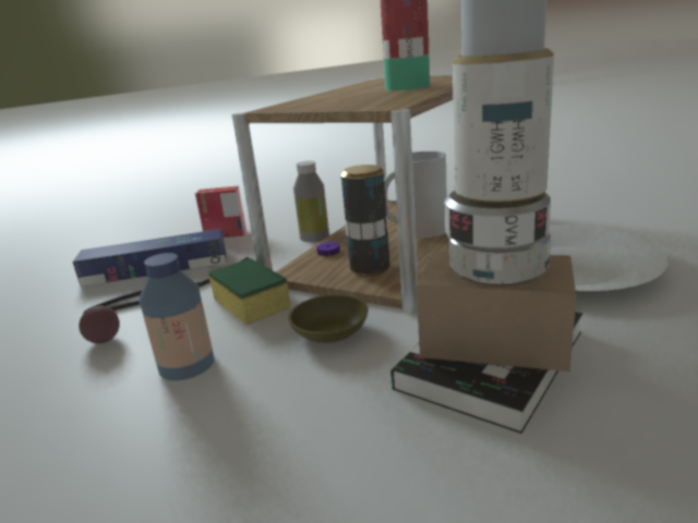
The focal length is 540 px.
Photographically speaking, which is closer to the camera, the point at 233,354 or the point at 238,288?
the point at 233,354

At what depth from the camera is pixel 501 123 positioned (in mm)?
395

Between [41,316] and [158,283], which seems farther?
[41,316]

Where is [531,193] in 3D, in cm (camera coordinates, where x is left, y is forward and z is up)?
(-14.1, 41.8, 5.3)

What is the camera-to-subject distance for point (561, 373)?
48.8 centimetres

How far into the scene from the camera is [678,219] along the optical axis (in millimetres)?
804

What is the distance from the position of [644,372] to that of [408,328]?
0.738 ft

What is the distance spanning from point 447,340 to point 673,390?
0.190 metres

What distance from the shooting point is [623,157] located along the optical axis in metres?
1.162

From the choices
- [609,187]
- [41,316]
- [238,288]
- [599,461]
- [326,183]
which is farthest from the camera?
[326,183]

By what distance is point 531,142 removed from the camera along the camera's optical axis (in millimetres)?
402

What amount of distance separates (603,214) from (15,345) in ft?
2.751

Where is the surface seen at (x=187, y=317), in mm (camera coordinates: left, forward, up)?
(154, 515, -53)

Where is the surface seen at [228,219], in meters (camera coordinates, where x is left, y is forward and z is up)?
(0.201, 0.902, 0.070)

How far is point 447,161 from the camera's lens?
4.169ft

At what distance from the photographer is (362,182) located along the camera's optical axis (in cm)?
63.8

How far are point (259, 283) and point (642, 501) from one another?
42.7 centimetres

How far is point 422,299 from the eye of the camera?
468 mm

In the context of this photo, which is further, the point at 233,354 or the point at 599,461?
the point at 233,354

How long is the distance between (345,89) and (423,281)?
416 millimetres

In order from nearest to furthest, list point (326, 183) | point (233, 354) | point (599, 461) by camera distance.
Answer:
1. point (599, 461)
2. point (233, 354)
3. point (326, 183)

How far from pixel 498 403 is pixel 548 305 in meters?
0.088

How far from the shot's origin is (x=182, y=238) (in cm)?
81.0
